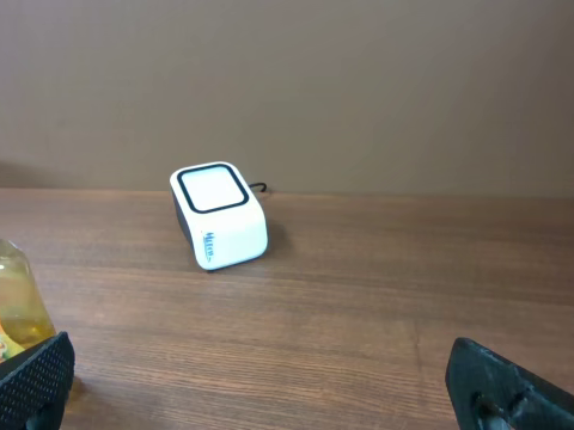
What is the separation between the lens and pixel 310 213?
572 mm

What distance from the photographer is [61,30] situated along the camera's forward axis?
550 mm

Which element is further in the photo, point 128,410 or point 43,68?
point 43,68

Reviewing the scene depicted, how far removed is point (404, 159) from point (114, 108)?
0.460 metres

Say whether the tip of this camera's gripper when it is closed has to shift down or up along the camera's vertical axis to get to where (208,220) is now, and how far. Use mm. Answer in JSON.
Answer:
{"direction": "up", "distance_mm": 29}

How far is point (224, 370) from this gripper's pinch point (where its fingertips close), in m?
0.246

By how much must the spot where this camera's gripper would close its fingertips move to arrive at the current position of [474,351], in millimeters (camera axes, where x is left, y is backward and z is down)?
(-47, 8, -5)

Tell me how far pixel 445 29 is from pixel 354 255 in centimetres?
31.1

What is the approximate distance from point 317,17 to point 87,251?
0.429 m

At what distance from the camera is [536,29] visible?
49.5 centimetres

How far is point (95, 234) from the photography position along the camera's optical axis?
528mm

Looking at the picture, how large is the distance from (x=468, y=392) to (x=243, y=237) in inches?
14.54

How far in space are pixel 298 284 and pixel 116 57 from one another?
1.422 ft

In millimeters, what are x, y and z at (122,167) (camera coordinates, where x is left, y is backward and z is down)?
(284, -650, -82)

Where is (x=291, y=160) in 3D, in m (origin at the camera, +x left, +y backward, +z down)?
(-0.006, -0.612, -0.085)

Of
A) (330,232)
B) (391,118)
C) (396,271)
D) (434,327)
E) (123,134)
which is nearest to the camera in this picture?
(434,327)

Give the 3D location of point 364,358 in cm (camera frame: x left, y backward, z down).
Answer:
(-6.4, -33.0, 12.1)

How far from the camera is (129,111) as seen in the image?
1.968 ft

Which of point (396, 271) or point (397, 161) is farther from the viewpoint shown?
point (397, 161)

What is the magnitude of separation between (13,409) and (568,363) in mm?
387

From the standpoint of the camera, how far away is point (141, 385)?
0.993ft

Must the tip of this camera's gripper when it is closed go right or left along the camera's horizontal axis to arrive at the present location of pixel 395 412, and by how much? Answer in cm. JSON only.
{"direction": "right", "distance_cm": 8.5}

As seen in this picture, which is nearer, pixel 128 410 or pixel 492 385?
pixel 492 385

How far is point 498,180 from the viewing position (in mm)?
594

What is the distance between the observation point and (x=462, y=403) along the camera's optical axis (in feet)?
0.298

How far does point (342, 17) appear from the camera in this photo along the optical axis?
50.8cm

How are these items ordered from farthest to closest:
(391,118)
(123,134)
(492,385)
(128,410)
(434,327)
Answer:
(123,134) > (391,118) > (434,327) > (128,410) > (492,385)
